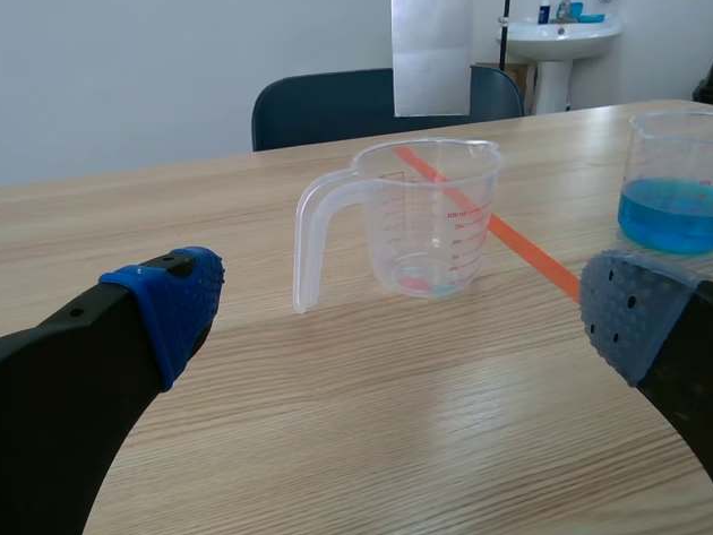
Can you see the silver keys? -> No.
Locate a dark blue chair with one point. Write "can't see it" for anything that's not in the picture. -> (x=332, y=103)
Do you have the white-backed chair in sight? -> No.
